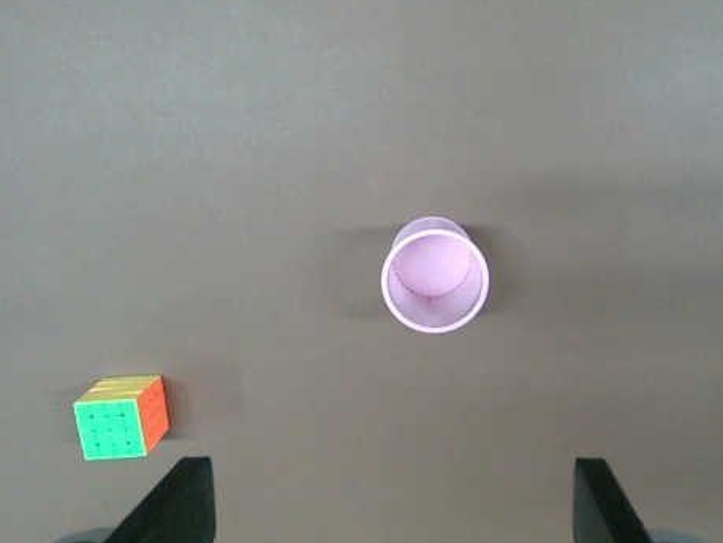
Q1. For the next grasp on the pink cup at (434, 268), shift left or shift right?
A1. Right.

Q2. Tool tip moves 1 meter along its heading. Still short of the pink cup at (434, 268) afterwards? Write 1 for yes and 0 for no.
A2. 0

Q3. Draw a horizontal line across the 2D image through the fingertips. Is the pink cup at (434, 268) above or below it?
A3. Above.

